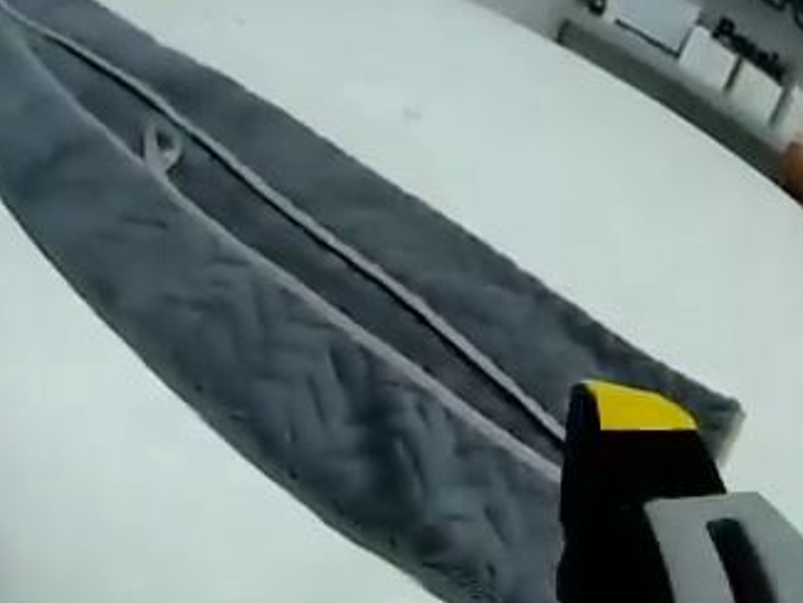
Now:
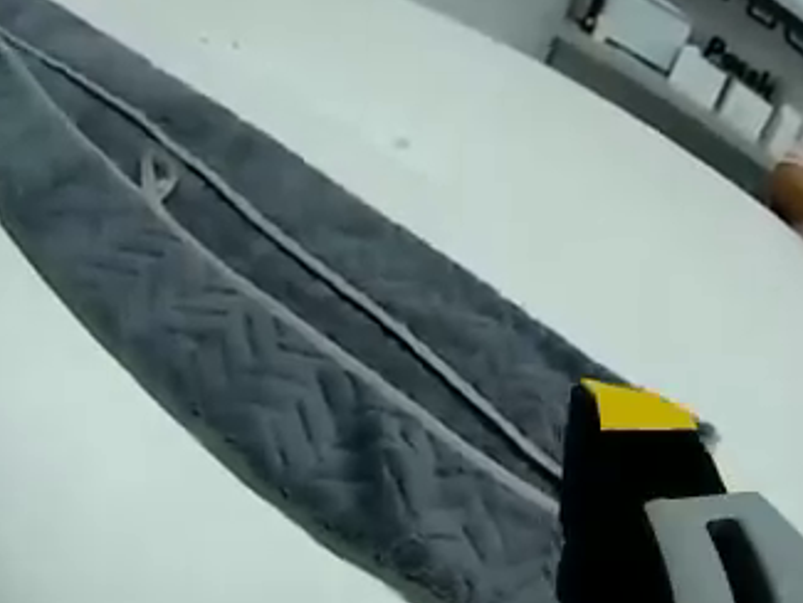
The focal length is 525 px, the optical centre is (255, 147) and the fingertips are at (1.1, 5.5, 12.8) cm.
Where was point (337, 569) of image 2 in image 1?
[349, 554]
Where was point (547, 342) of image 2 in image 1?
[568, 315]
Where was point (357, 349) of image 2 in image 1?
[371, 322]
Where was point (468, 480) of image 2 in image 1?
[488, 458]
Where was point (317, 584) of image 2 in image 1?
[326, 569]
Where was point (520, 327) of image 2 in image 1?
[540, 300]
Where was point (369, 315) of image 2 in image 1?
[383, 287]
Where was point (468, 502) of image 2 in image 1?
[488, 481]
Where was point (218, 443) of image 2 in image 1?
[224, 420]
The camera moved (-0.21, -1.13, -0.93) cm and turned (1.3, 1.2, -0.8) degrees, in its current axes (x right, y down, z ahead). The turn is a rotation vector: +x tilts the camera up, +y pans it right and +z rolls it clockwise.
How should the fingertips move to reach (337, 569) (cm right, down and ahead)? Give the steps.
Same point in image 1: (349, 554)
Lens distortion: too large to triangulate
Estimated depth ≈ 14.7 cm
Right of the camera ≈ 3.1 cm
Down from the camera ≈ 15.7 cm
From the fingertips = (right, down, depth) - fingertips = (3.1, 15.7, 14.7) - (1.1, 5.5, 12.8) = (2.0, 10.2, 1.9) cm
Is that point where the fingertips would close? no
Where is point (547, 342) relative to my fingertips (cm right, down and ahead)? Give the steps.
Same point in image 1: (568, 315)
Lens distortion: too large to triangulate
Estimated depth ≈ 25.6 cm
Right of the camera ≈ 17.0 cm
Down from the camera ≈ 11.3 cm
From the fingertips = (right, down, depth) - fingertips = (17.0, 11.3, 25.6) - (1.1, 5.5, 12.8) = (15.9, 5.8, 12.8) cm
Is that point where the fingertips would close? no
